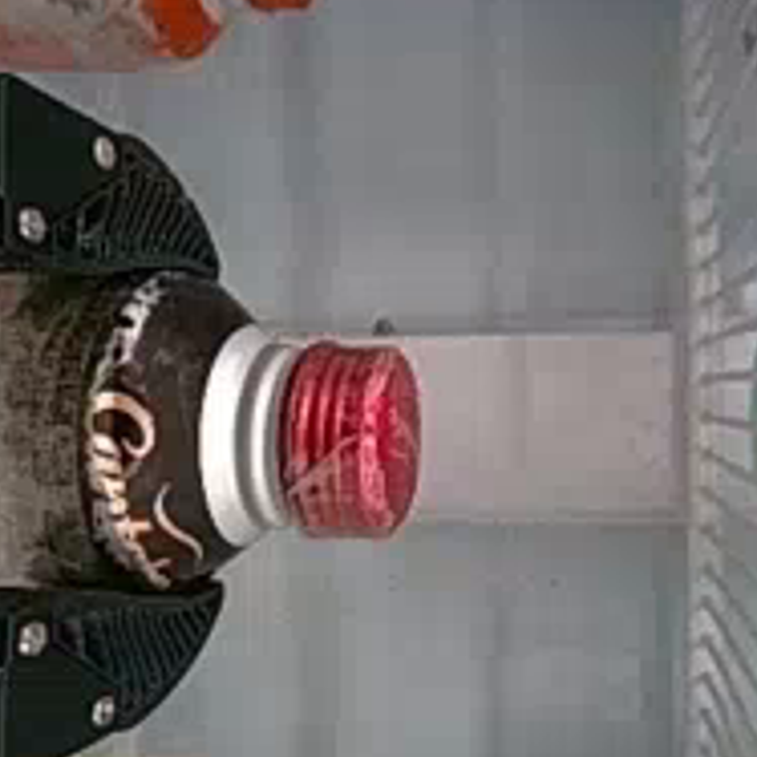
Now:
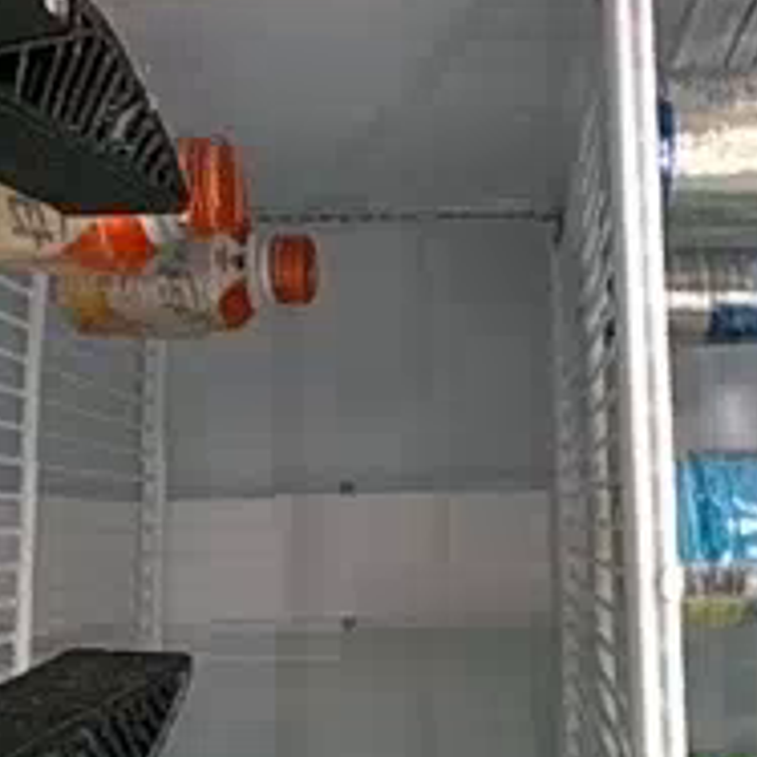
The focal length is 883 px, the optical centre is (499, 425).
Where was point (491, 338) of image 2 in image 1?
[589, 106]
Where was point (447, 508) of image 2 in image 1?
[523, 357]
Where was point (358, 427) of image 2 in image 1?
[395, 241]
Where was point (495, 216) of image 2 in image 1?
out of view
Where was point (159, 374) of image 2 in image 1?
hidden
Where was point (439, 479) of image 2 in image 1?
[511, 317]
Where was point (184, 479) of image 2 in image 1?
hidden
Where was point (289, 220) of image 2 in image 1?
out of view
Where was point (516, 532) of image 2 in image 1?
[622, 392]
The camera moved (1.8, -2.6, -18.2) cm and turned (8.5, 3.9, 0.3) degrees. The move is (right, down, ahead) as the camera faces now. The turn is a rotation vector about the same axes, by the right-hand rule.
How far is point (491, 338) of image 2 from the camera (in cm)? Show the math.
Match in image 1: (589, 106)
Lens distortion: small
Corrected for the turn = (589, 106) rotated by (-8.5, -3.9, -0.3) degrees = (525, 248)
Disparity in y = 248 - 338 = -90 px
Pixels from centre = 248 - 425 = -177 px
Depth = (focal length * move down - pixels from centre * move ahead) / disparity = (883 * (-2.6) - (-177) * (-18.2)) / (-90) = (-2295.8 - 3221.4) / (-90) = -5517.2 / (-90) = 61.3 cm
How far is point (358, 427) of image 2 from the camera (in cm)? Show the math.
Match in image 1: (395, 241)
Lens distortion: small
Corrected for the turn = (395, 241) rotated by (-8.5, -3.9, -0.3) degrees = (335, 374)
Disparity in y = 374 - 427 = -53 px
Pixels from centre = 374 - 425 = -51 px
Depth = (focal length * move down - pixels from centre * move ahead) / disparity = (883 * (-2.6) - (-51) * (-18.2)) / (-53) = (-2295.8 - 928.2) / (-53) = -3224 / (-53) = 60.8 cm
